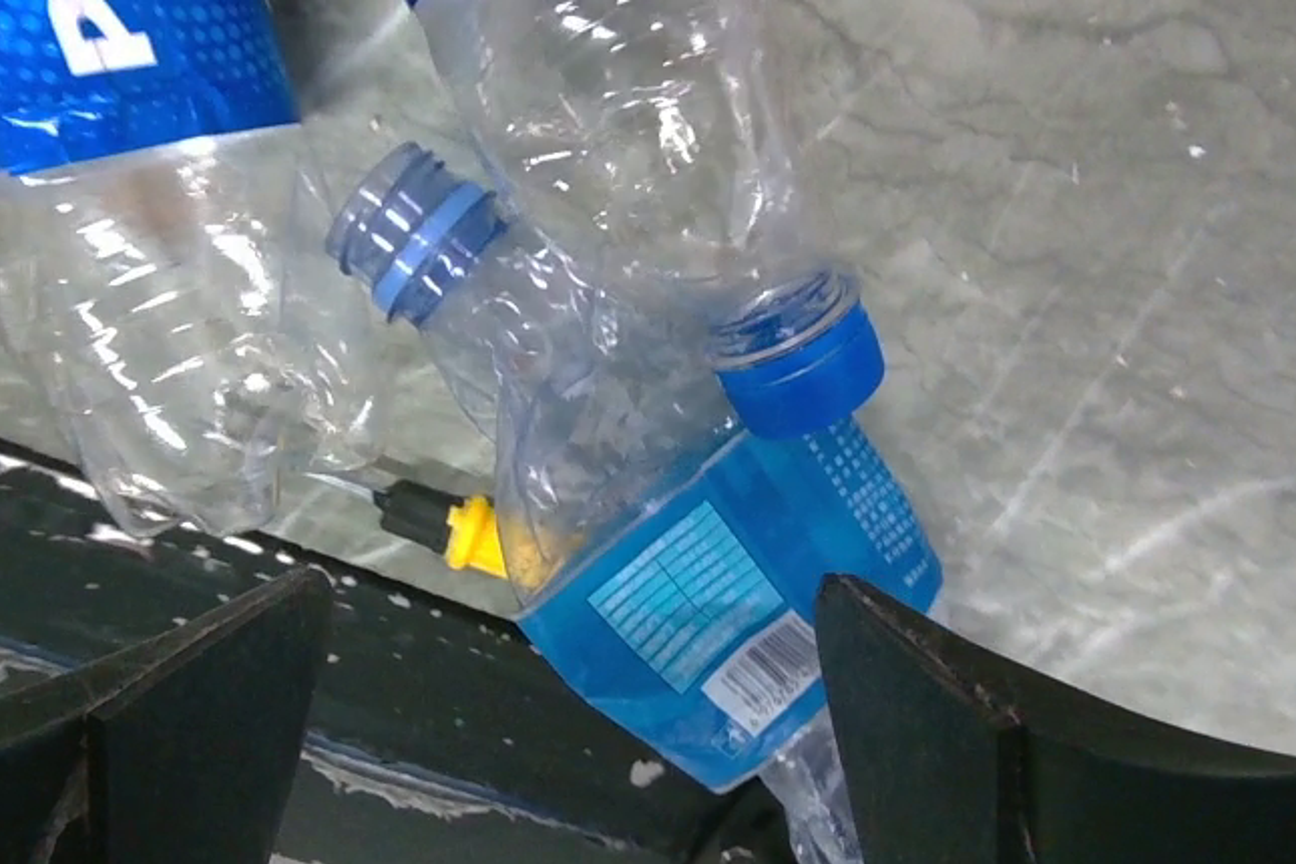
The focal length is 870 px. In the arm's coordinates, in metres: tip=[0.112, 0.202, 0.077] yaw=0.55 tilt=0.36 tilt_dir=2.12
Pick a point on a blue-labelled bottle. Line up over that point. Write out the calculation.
Blue-labelled bottle: at (682, 513)
Where the gripper would land: (582, 455)
Gap right in the picture ≈ 0.022 m
Gap up in the picture ≈ -0.011 m
Picture right, in the arm's axes = (cos(yaw), sin(yaw)) = (cos(0.55), sin(0.55)) = (0.853, 0.523)
Picture up, in the arm's axes = (-sin(yaw), cos(yaw)) = (-0.523, 0.853)
Move = gap right * picture right + gap up * picture up = 0.022 * (0.853, 0.523) + (-0.011) * (-0.523, 0.853) = (0.025, 0.002) m
Goal = tip + move = (0.112, 0.202) + (0.025, 0.002) = (0.137, 0.204) m
Length of the move = sqrt(0.025^2 + 0.002^2) = 0.025 m
Lined up already (within 0.02 m)? 0.025 >= 0.02, so no
